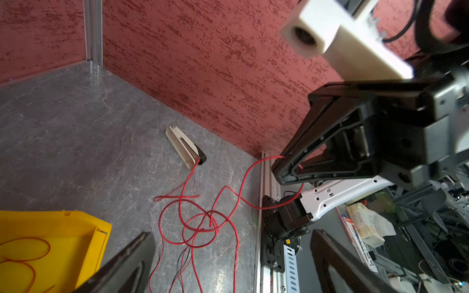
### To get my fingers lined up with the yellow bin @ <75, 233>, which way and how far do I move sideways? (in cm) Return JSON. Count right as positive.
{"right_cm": -26.8}

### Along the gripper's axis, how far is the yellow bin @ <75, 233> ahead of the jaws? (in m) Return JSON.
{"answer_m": 0.125}

